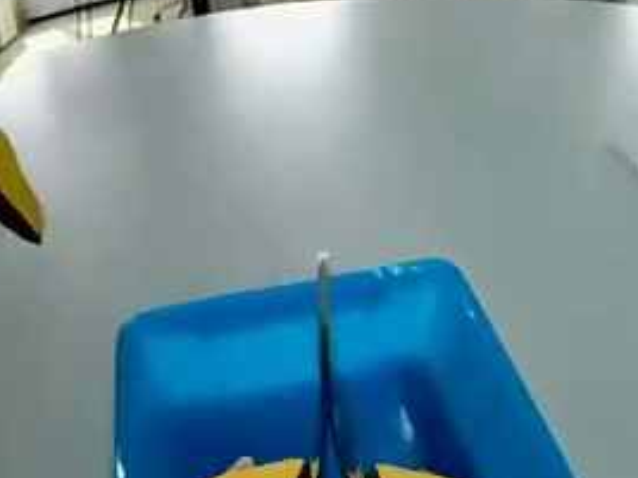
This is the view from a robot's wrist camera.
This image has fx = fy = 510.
Between the container at (210, 384) and point (529, 417), what's the distance? Roughly is fine. Reply in plain English.
The estimated distance from point (529, 417) to the container at (210, 384) is 115 mm.
Between point (29, 422) and point (236, 39), what's the distance? Roughly is fine. Reply in plain English.
The estimated distance from point (236, 39) to point (29, 422) is 476 mm.
Between point (484, 24) and point (565, 429), what's the distance? Roughly is fine. Reply in plain English.
The estimated distance from point (565, 429) to point (484, 24) is 539 mm.
Between point (65, 34) and point (265, 248), what's the distance? Roughly is fine. Reply in plain English.
The estimated distance from point (265, 248) to point (65, 34) is 3842 mm.
